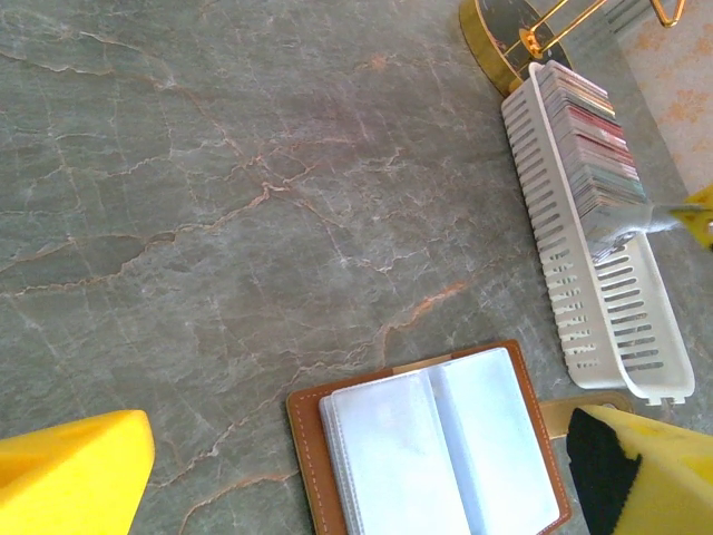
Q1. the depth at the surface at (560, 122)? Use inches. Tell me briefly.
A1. The surface at (560, 122) sits about 12.9 inches away.

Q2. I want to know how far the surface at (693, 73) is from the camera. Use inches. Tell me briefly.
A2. 26.3 inches or so.

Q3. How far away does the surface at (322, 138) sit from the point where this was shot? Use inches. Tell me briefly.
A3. Roughly 9.9 inches.

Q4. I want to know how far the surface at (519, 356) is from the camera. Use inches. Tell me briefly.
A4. Looks like 10.7 inches.

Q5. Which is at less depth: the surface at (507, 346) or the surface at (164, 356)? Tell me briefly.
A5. I'd say the surface at (164, 356).

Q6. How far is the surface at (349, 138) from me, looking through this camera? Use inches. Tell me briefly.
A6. 10.4 inches, roughly.

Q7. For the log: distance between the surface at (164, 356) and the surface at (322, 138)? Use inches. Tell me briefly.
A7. Close to 5.9 inches.

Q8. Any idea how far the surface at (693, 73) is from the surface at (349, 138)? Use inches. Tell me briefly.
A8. Looks like 27.6 inches.

